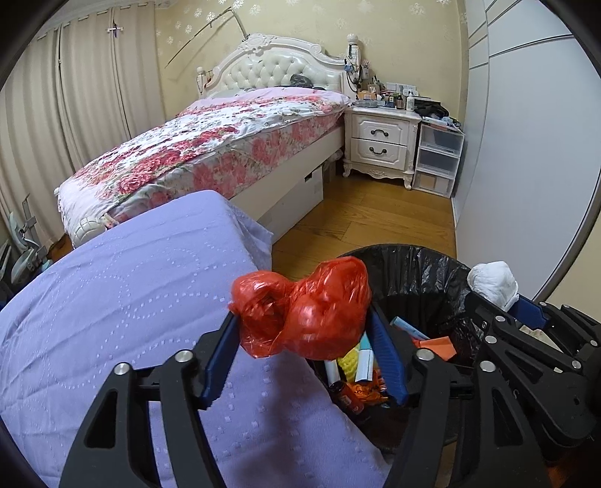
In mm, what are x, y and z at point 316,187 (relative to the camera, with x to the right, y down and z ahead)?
(80, -397, 1380)

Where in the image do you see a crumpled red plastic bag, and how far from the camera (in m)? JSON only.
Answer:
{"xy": [304, 312], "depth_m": 0.094}

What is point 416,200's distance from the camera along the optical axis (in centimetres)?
146.3

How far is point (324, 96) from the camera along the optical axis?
1.238m

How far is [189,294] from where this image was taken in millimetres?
181

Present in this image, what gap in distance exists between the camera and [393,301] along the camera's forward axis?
12.20 inches

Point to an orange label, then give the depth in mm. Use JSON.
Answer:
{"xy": [346, 399], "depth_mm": 233}

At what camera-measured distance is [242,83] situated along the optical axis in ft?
6.063

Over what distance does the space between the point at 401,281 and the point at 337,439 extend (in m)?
0.254

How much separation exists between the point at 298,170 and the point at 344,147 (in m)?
0.722

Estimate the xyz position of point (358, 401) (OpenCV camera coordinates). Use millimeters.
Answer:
(68, 185, 237)

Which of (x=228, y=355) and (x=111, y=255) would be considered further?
(x=111, y=255)

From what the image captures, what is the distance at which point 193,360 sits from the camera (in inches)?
2.64

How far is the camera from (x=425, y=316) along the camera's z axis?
0.296 m

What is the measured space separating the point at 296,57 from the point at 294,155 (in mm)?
1338

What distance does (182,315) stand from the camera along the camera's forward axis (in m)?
0.165

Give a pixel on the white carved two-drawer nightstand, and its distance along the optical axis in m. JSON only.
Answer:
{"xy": [383, 139], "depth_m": 1.403}

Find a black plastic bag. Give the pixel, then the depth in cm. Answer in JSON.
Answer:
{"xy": [425, 263], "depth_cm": 30.3}

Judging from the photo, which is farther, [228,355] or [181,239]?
[181,239]

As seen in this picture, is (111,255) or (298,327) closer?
(298,327)

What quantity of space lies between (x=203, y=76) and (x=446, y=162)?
2735 mm
